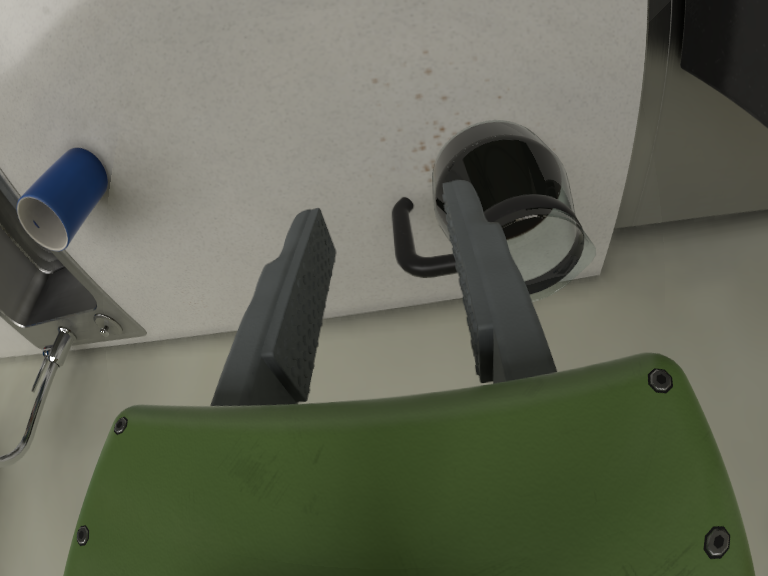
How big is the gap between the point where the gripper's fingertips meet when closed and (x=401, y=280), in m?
0.33

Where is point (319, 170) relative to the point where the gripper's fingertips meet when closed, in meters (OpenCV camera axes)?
(-0.065, -0.084, 0.198)

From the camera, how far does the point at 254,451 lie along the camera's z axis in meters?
0.05

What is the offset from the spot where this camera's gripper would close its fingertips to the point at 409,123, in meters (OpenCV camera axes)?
(0.022, -0.117, 0.161)

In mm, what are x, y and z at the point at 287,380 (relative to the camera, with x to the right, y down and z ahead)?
(-24, 23, 86)

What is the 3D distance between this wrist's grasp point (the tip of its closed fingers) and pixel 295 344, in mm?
74

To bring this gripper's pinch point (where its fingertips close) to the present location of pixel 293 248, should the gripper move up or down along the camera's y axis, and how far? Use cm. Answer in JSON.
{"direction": "down", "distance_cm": 2.1}

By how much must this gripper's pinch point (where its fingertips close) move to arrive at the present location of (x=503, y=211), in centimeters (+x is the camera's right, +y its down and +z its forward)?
(8.1, -2.0, 9.1)

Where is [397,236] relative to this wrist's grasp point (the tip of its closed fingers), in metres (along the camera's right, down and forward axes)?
(0.010, -0.010, 0.157)

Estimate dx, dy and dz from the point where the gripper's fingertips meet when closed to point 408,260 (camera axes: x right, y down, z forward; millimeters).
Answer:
(18, 12, 137)

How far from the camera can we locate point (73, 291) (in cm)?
57.9

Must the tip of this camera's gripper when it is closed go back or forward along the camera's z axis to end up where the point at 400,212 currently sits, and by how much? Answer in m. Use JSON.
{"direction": "forward", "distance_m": 0.176}

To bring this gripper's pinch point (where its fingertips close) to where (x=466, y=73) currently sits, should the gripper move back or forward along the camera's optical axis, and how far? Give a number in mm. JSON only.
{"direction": "forward", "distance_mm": 121}

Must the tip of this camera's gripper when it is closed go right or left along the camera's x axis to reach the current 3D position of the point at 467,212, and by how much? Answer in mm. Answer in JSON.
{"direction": "right", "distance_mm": 24}

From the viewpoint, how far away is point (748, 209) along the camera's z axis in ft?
1.35

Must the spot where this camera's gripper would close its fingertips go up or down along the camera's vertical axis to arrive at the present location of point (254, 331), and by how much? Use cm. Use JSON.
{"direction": "down", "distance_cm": 4.4}

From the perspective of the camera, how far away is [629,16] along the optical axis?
199 mm

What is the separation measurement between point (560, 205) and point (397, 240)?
13.4 cm
